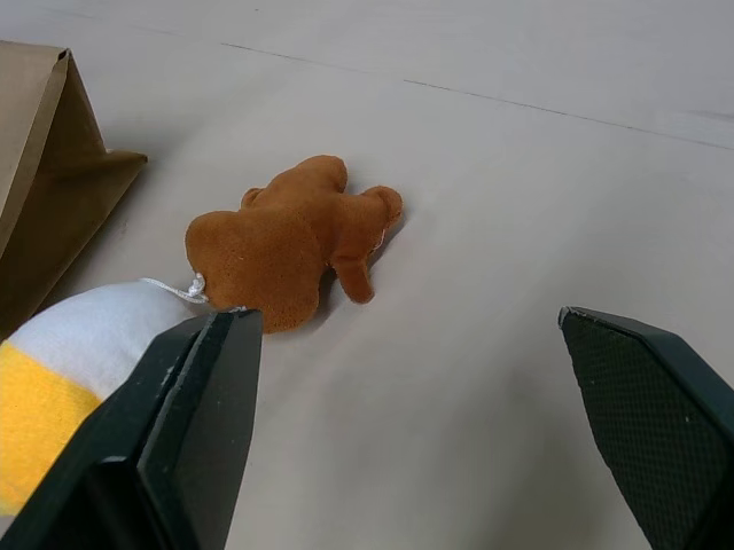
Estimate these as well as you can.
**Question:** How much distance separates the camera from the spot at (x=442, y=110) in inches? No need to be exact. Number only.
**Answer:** 11

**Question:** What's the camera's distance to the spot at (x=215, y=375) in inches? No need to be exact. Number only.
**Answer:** 3

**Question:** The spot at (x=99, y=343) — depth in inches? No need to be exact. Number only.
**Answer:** 6

